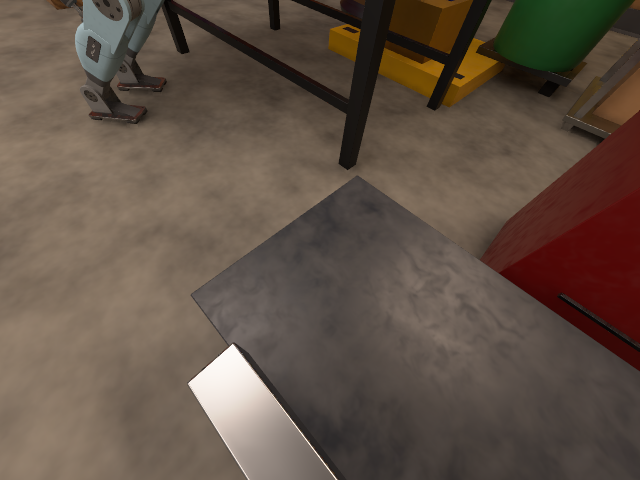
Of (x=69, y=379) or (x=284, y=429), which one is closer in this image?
(x=284, y=429)

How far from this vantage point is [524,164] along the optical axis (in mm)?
1214

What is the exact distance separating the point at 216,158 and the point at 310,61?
3.773 ft

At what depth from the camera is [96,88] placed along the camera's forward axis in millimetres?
1069

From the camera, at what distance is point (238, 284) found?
0.376 m

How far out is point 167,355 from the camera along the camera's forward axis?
64.9cm

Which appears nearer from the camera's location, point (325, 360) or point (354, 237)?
point (325, 360)

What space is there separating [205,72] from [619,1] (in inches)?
88.77

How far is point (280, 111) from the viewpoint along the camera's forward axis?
1.321m

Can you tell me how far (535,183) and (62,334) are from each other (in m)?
1.884

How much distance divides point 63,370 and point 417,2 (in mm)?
2189

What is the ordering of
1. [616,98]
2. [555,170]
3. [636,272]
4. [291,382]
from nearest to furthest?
1. [291,382]
2. [636,272]
3. [555,170]
4. [616,98]

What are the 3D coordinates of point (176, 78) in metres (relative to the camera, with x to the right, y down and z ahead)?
(-0.864, -0.972, 1.435)

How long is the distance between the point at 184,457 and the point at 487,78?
8.124ft

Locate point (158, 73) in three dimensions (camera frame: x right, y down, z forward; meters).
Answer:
(-0.984, -1.014, 1.452)

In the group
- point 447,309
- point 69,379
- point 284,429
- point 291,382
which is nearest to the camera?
point 284,429

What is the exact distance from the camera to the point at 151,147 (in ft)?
3.581

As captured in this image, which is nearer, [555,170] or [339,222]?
[339,222]

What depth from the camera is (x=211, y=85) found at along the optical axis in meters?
1.419

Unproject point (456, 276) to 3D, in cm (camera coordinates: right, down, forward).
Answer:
(23.5, 6.3, 41.0)

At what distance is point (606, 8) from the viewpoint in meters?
1.222

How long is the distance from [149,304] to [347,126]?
92.7cm

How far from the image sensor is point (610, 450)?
0.965 ft
